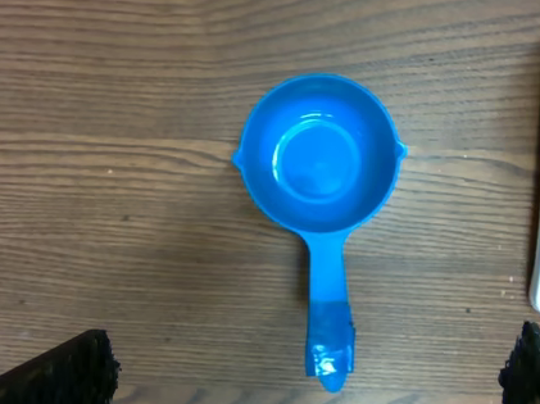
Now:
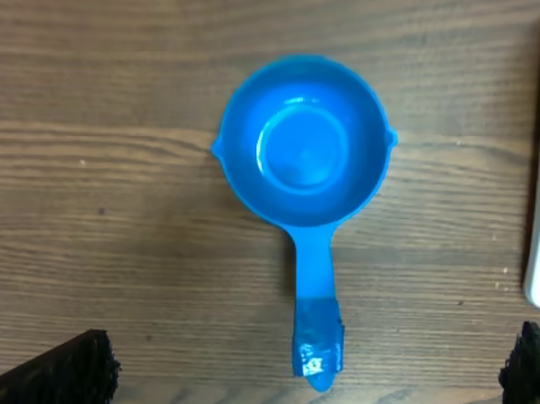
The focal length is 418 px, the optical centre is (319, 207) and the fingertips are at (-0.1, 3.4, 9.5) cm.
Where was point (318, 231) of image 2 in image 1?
[331, 238]
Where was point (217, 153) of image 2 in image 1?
[238, 163]
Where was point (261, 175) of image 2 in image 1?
[277, 184]
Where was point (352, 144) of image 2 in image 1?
[363, 156]
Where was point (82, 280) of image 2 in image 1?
[107, 283]
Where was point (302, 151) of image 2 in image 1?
[316, 163]
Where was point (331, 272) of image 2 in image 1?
[344, 277]
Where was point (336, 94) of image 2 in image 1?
[349, 109]
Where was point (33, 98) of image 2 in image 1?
[68, 111]
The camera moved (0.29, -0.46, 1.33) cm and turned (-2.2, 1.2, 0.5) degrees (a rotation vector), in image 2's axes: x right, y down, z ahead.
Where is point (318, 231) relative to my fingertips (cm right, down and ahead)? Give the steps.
In image 1: (331, 238)
Lens distortion: small
Corrected for the turn = (331, 238) rotated by (2.2, -1.2, -0.5) degrees = (322, 222)
Shift in y = 222 − 231 = -9 px, too small to triangulate
Depth ≈ 21.3 cm
Right of the camera = (x − centre x) × depth ÷ focal length = (318 − 319) × 21.3 ÷ 418 = -0.1 cm
Down from the camera = (y − centre y) × depth ÷ focal length = (231 − 207) × 21.3 ÷ 418 = 1.2 cm
From the fingertips = (right, down, depth) − fingertips = (-0.1, 1.2, 21.3) − (-0.1, 3.4, 9.5) = (0.0, -2.2, 11.8) cm
Between the fingers? no
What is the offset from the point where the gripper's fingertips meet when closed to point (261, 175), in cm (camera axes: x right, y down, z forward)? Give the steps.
In image 1: (277, 184)
Lens distortion: small
Corrected for the turn = (277, 184) rotated by (2.2, -1.2, -0.5) degrees = (268, 168)
Shift in x = 268 − 261 = 7 px, too small to triangulate
Depth ≈ 24.5 cm
Right of the camera = (x − centre x) × depth ÷ focal length = (261 − 319) × 24.5 ÷ 418 = -3.4 cm
Down from the camera = (y − centre y) × depth ÷ focal length = (175 − 207) × 24.5 ÷ 418 = -1.9 cm
From the fingertips = (right, down, depth) − fingertips = (-3.4, -1.9, 24.5) − (-0.1, 3.4, 9.5) = (-3.3, -5.3, 15.0) cm
Between the fingers? no
